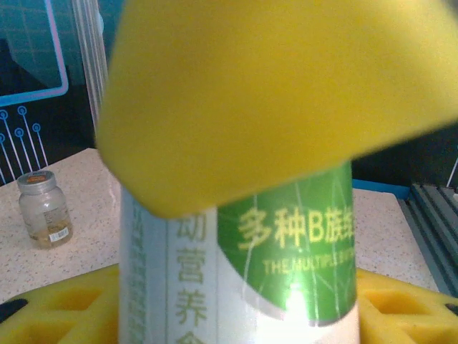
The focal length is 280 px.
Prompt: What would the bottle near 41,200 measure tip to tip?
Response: I'd guess 0.100 metres.

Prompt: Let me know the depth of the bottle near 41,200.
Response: Depth: 0.340 metres.

